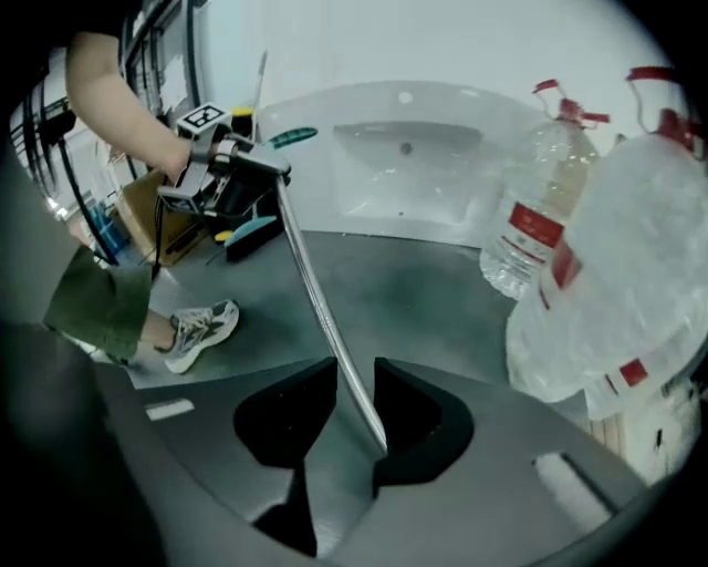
how far away is pixel x=500, y=219 from the camera in this shot
No need to be exact. -> Depth: 37 cm.
Which is nearer to us in this shot, pixel x=393, y=350 or pixel x=458, y=235? -> Closer: pixel x=393, y=350
What distance separates pixel x=362, y=173 from the camera? No need to be exact. -> Somewhere near 50 cm.
distance from camera to pixel x=475, y=253? No need to be exact. -> 53 cm.
In this picture, how far from the camera is pixel x=331, y=258? No need to be exact. -> That's 59 cm.
In this picture, how far from the camera is pixel x=337, y=147? No need to be exact. -> I'd estimate 45 cm.
